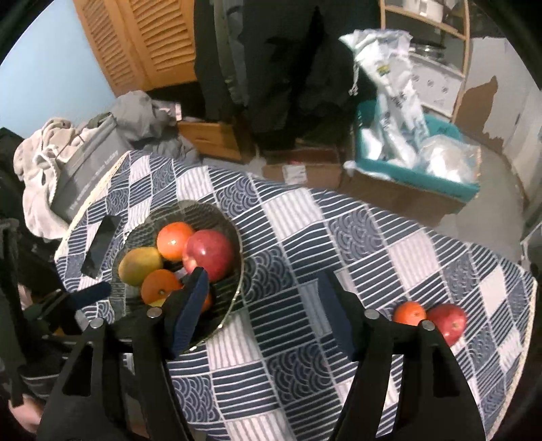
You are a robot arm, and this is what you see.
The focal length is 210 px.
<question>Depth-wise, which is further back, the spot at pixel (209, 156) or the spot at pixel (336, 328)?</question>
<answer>the spot at pixel (209, 156)</answer>
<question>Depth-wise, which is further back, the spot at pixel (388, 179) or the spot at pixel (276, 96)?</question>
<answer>the spot at pixel (276, 96)</answer>
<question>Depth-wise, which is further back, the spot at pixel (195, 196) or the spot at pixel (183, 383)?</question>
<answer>the spot at pixel (195, 196)</answer>
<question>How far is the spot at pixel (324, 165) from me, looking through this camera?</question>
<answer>651 millimeters</answer>
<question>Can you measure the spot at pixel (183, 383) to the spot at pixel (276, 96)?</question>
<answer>602 millimeters</answer>
